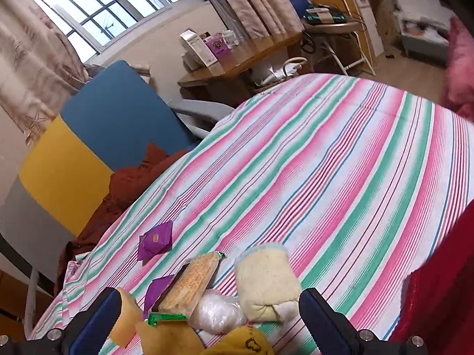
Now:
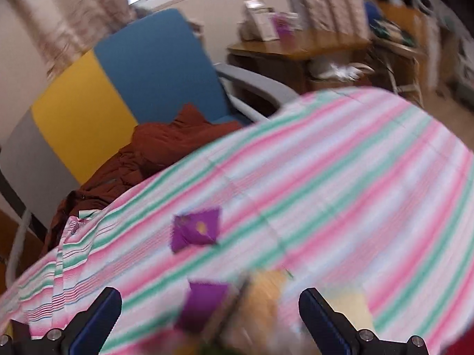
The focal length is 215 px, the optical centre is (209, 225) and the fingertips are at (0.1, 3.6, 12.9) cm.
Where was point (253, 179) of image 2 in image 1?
[194, 191]
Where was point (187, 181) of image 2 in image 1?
[148, 208]
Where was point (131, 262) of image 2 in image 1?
[115, 281]
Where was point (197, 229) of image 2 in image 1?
[153, 240]
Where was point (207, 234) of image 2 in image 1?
[161, 242]
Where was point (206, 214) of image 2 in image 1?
[159, 227]
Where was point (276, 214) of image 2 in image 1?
[211, 212]
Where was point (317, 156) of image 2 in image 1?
[242, 155]
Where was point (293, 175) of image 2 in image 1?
[223, 176]
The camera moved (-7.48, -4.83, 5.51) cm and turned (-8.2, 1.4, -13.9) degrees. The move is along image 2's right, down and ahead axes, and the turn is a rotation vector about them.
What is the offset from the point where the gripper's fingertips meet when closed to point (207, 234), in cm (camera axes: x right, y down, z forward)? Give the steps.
In image 1: (161, 242)
Lens distortion: small
Without the rotation = (161, 242) rotated by (8.2, -1.4, 13.9) degrees = (156, 199)
Shift in x = 156 - 207 = -51 px
Pixels from centre = 156 - 209 = -53 px
Depth = (focal length · move right - pixels from centre · move ahead) / shift = (215 · (-7.48) - (-53) · 5.51) / (-51) = (-1608.2 - (-292.03)) / (-51) = -1316.17 / (-51) = 25.8 cm
Right of the camera = (x - centre x) · depth / focal length = (207 - 209) · 25.8 / 215 = -0.2 cm
Down from the camera = (y - centre y) · depth / focal length = (234 - 225) · 25.8 / 215 = 1.1 cm
Offset = (right, down, depth) - fingertips = (-0.2, 1.1, 25.8) - (0.1, 3.6, 12.9) = (-0.3, -2.5, 12.9) cm
Between the fingers? no
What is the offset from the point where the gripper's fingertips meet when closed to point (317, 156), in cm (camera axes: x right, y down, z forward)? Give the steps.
In image 1: (242, 155)
Lens distortion: too large to triangulate
Estimated depth ≈ 26.7 cm
Right of the camera ≈ 15.3 cm
Down from the camera ≈ -9.9 cm
Offset = (right, down, depth) - fingertips = (15.3, -9.9, 26.7) - (0.1, 3.6, 12.9) = (15.2, -13.5, 13.8) cm
Between the fingers? no
